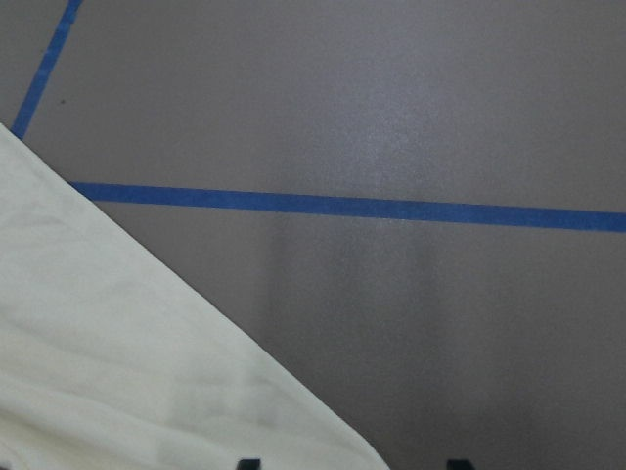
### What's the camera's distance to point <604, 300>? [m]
It's about 0.197 meters away.

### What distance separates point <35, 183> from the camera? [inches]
That's 9.5 inches.

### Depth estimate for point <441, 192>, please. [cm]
Point <441, 192> sits about 22.4 centimeters away.

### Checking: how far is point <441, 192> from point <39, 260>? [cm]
It's about 20.3 centimeters.

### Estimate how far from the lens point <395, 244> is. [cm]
The camera is 21.5 centimeters from point <395, 244>.

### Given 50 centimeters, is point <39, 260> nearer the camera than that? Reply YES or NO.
YES

